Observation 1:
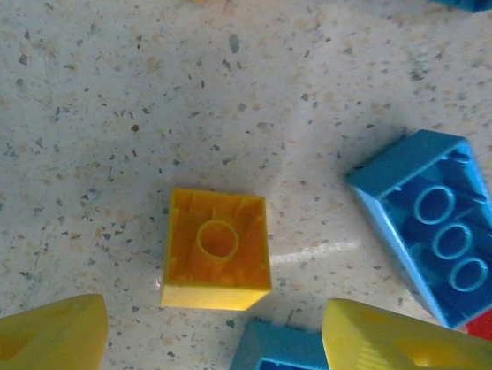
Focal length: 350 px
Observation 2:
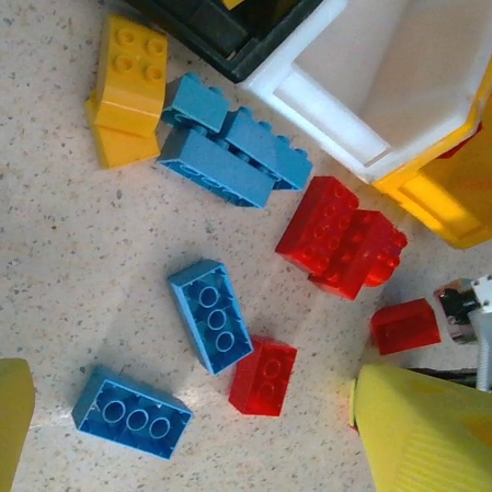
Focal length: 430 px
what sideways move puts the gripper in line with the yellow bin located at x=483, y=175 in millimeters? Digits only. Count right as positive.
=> 236
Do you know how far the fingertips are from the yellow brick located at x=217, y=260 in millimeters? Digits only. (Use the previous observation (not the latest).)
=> 17
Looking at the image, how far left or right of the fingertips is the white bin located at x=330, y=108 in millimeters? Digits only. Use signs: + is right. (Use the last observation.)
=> 82
